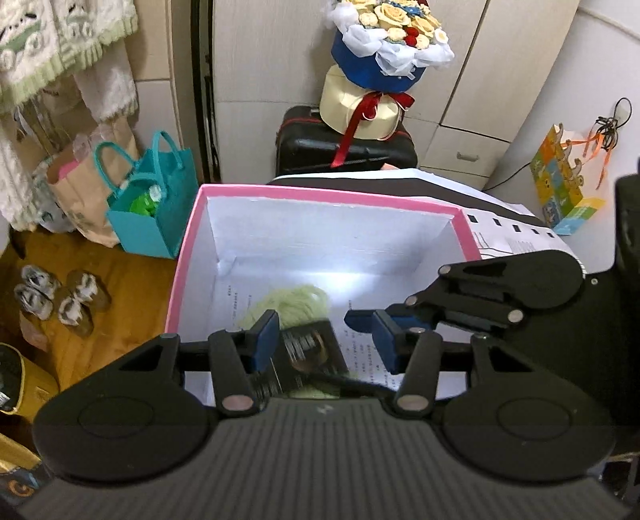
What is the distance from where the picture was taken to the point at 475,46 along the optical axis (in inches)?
24.90

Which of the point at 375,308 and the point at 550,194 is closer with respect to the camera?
the point at 375,308

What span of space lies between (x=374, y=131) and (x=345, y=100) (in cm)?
10.3

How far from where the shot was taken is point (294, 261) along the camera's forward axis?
0.28 meters

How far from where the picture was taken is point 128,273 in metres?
0.94

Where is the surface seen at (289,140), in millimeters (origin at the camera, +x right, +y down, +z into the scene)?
(-80, -254, 677)

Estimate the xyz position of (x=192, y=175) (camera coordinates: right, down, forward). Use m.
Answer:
(-0.416, -0.230, 0.873)

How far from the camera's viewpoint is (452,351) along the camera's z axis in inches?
3.56

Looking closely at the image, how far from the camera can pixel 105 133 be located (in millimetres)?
658

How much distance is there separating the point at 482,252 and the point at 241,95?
2.406 feet

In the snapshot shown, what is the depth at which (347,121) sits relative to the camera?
2.053ft

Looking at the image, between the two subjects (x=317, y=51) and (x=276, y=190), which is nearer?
(x=276, y=190)

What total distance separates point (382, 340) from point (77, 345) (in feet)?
3.70

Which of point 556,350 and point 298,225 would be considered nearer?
point 556,350

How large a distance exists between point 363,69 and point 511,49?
57.8 centimetres

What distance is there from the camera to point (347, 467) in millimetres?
40

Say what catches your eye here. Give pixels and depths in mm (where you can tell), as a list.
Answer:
- black-and-white printed sheet [499,223]: 415 mm
- colourful gift bag [560,184]: 601 mm
- black suitcase [309,145]: 673 mm
- dark label band [308,352]
- pink-rimmed box [320,196]: 215 mm
- flower bouquet [392,31]: 415 mm

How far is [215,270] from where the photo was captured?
0.835ft
